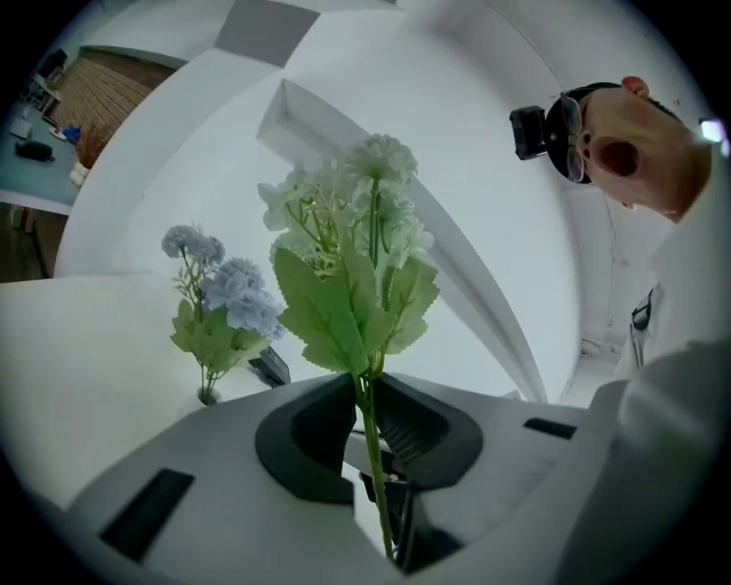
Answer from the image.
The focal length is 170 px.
Query: How far back from the lens is pixel x=519, y=258?
Result: 54.8cm.
Query: Of the two, pixel x=446, y=176 and pixel x=498, y=262, which one is farther back?
Result: Pixel x=498, y=262.
Query: Is pixel x=447, y=334 at a shallower depth than pixel x=431, y=205? Reply YES or NO.
Result: NO.
Query: Which is farther away in this picture, pixel x=274, y=143 or pixel x=505, y=371?
Result: Pixel x=505, y=371.
